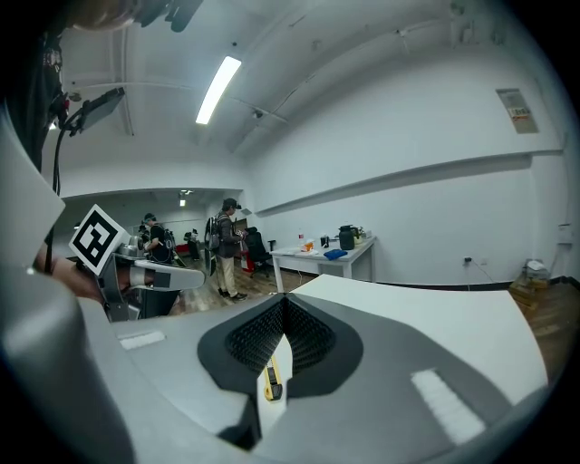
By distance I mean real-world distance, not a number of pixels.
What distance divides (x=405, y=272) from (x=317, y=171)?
1847 millimetres

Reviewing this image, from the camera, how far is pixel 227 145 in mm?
2869

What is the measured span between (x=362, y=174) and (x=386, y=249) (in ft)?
3.27

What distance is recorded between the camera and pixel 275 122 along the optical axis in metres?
2.23

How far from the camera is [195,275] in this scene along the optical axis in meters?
0.17

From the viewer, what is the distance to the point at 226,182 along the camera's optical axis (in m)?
3.00

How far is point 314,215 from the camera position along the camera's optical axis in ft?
7.29

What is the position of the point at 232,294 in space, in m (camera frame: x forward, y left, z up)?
(1.803, 0.839, -0.950)

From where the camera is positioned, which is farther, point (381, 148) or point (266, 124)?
point (266, 124)

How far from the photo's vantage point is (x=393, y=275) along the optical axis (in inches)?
58.43

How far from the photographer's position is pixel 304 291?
56.8cm

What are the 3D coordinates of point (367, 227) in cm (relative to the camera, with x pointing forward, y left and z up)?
(166.2, -102.0, 3.9)

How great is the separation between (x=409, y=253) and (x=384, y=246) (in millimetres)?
316

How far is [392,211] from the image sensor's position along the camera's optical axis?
1405 mm

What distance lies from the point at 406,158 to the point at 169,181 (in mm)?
3923

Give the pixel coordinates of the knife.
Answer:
(271, 381)

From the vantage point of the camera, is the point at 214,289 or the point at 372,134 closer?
the point at 372,134
